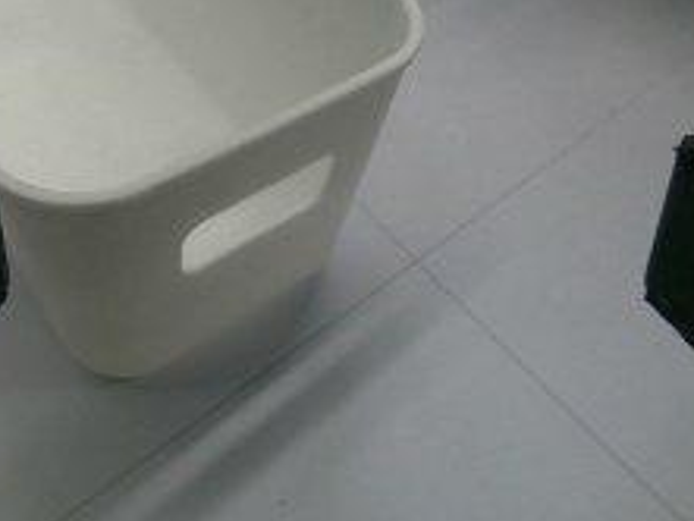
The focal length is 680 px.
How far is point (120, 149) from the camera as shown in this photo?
230mm

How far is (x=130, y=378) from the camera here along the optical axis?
19.0cm

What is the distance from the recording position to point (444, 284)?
0.737 ft

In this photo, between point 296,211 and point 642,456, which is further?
point 642,456

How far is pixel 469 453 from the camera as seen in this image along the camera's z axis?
19.6 cm

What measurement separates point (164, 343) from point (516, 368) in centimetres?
10.5

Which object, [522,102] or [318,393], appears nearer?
[318,393]

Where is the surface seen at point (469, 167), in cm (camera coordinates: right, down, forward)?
(4.4, -3.4, 25.3)

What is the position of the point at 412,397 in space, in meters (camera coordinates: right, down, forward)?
(0.018, 0.039, 0.202)

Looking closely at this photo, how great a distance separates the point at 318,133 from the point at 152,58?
14.5 cm

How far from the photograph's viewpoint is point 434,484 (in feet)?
0.621

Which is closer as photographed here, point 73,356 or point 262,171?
point 262,171

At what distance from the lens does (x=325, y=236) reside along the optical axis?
7.56 inches

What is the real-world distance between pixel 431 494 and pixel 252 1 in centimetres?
14.6

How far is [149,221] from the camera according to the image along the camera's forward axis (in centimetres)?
12.0

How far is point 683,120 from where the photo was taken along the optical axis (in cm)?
28.5

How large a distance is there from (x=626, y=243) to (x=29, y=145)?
8.26 inches

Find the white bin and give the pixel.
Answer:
(136, 80)
